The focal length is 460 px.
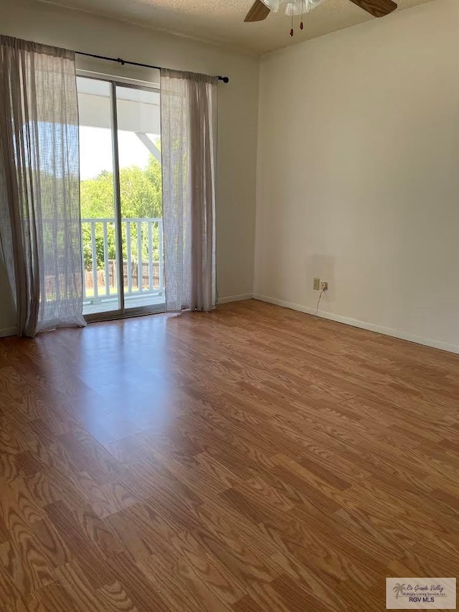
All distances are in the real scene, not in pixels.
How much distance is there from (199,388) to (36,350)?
4.63 ft

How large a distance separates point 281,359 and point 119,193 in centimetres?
215

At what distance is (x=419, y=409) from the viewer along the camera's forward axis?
2.59m

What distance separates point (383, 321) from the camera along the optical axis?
13.1 ft

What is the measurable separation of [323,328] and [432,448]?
2.04 m

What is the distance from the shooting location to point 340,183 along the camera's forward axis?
13.7 feet

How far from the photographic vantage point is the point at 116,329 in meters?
4.01

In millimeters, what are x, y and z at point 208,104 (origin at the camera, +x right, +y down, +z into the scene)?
(-202, -1920, 4348)

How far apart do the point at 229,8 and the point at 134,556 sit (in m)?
3.73

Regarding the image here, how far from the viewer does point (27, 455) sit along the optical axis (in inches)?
81.0

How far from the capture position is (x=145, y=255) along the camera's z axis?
5.25 m

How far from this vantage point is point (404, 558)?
1.51 metres

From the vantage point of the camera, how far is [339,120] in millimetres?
4105

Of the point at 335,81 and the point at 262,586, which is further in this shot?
the point at 335,81

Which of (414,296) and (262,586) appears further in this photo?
(414,296)

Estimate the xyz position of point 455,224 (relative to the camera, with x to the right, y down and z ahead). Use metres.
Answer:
(1.68, -0.61, 3.40)

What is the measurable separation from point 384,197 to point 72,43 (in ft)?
9.24

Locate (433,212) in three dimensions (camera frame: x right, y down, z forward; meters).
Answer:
(1.57, -0.72, 3.51)

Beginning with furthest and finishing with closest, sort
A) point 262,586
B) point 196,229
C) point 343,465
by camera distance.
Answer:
1. point 196,229
2. point 343,465
3. point 262,586

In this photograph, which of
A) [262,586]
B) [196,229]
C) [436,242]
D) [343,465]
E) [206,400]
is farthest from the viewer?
[196,229]

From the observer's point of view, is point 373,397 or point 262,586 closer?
point 262,586

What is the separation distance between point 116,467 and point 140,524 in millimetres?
393

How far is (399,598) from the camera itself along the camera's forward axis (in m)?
1.36
